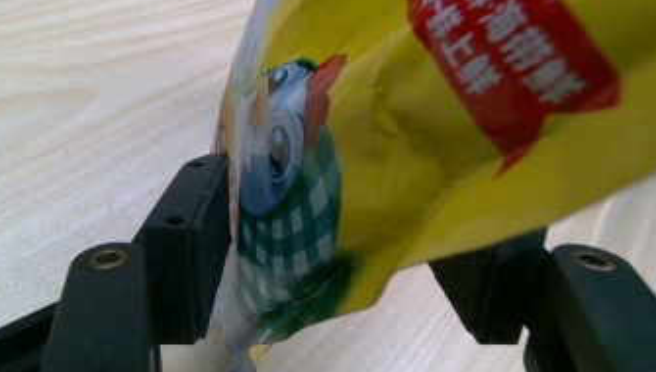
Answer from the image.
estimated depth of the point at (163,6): 20.7 centimeters.
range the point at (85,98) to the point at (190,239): 12.4 centimeters.
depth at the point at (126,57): 18.0 centimeters.
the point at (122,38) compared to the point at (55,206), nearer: The point at (55,206).
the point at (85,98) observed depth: 16.1 centimeters.
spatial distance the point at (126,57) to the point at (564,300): 18.4 centimeters.
